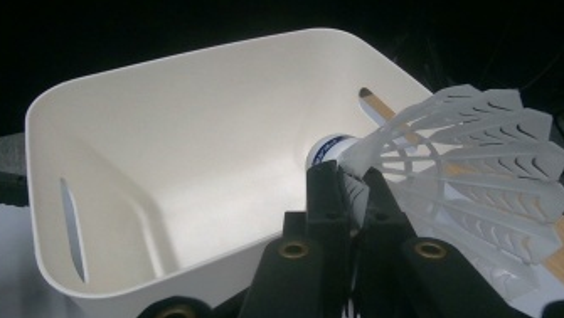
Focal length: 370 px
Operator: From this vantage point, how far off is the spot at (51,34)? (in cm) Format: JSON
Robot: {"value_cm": 109.9}
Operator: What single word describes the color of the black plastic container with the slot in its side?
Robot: White
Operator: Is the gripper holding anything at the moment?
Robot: Yes, it is holding a white shuttlecock.
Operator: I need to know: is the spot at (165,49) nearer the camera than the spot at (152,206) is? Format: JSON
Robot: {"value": false}
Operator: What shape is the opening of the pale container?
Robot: It is roughly rectangular with rounded corners.
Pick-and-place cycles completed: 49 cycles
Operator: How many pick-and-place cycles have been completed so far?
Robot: 49 cycles
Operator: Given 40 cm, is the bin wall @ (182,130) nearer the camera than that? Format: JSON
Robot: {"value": true}
